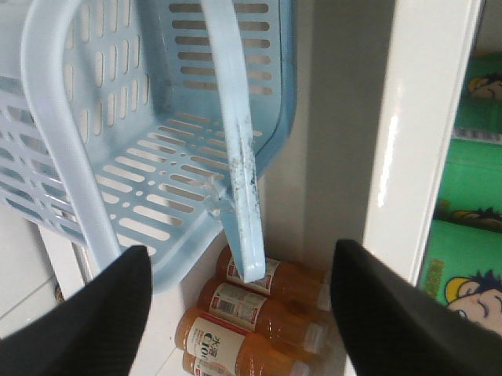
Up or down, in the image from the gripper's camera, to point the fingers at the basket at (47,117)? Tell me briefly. Shift up, then it points at the basket at (47,117).
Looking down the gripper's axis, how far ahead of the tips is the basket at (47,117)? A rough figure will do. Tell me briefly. Close to 7 centimeters.
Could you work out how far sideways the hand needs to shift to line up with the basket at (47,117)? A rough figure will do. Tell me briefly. Looks like 8 centimeters to the left.
